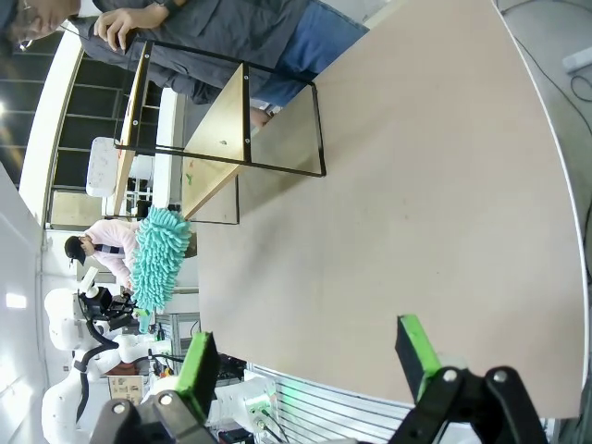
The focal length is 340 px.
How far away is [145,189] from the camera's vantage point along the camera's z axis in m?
4.705

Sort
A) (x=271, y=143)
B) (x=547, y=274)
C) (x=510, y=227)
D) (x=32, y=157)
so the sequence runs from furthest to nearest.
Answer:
(x=32, y=157)
(x=271, y=143)
(x=510, y=227)
(x=547, y=274)

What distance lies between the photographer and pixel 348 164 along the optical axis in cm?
54.9

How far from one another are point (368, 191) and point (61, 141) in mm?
6353

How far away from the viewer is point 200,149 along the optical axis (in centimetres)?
72.8

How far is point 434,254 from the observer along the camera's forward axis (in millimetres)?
401

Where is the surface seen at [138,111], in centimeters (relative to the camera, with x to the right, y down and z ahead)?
(-22.8, -16.9, 42.2)

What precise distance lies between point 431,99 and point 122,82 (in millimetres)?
6869

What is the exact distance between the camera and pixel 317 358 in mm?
594

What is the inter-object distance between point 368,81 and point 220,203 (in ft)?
2.220

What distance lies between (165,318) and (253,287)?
2.074 meters

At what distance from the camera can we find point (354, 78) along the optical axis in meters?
0.540

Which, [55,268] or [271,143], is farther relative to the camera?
[55,268]

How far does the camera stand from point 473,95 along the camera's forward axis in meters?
0.352

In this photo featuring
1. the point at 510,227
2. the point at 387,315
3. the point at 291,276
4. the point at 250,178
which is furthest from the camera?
the point at 250,178

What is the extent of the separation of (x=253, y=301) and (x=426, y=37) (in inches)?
27.20

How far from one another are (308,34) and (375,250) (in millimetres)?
568

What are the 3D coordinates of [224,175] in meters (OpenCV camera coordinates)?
(-0.129, -0.096, 0.582)

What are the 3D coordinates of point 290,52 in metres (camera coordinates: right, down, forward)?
(-0.014, -0.446, 0.761)

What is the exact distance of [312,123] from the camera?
0.642m

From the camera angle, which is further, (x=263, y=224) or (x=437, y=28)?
(x=263, y=224)

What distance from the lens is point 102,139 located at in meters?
0.663
